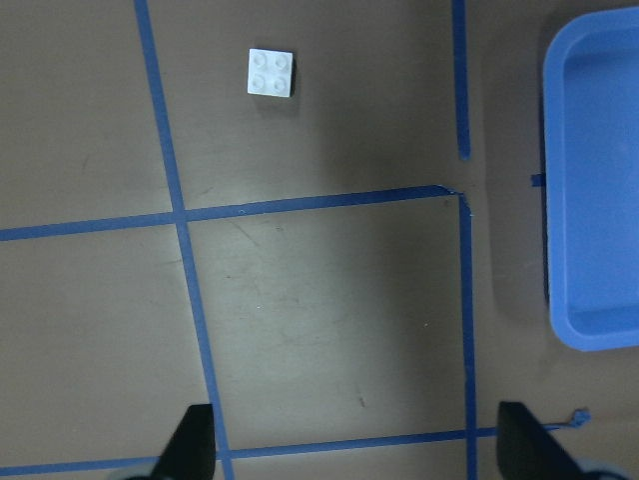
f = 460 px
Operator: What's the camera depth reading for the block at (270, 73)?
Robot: Depth: 34.8 centimeters.
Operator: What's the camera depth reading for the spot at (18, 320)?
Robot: Depth: 41.7 centimeters.
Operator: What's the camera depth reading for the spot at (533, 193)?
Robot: Depth: 38.8 centimeters.
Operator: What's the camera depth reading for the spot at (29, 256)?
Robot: Depth: 40.2 centimeters.
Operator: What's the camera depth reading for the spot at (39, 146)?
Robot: Depth: 37.8 centimeters.
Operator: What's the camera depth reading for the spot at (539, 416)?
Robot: Depth: 44.3 centimeters.
